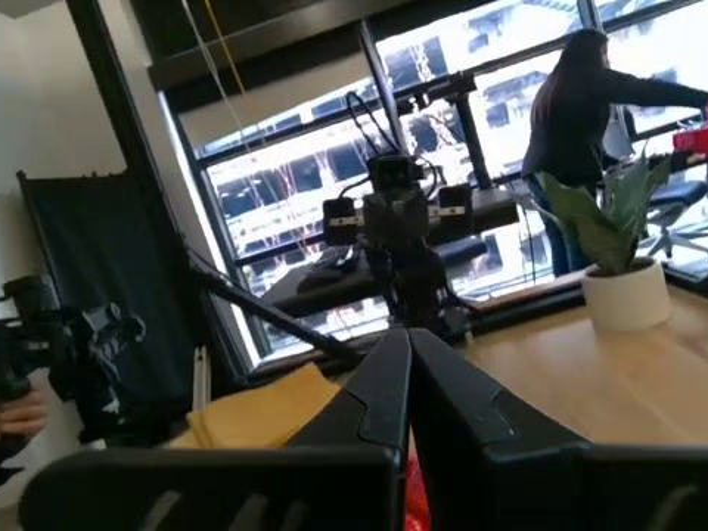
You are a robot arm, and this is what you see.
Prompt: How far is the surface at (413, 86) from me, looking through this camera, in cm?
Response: 374.2cm

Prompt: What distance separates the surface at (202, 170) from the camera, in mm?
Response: 3840mm

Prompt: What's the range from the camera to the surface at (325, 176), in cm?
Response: 375.1cm

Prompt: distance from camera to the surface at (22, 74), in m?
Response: 3.139m

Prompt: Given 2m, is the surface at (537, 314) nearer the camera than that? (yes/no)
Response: yes

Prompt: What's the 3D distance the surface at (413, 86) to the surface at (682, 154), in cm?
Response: 196.1cm

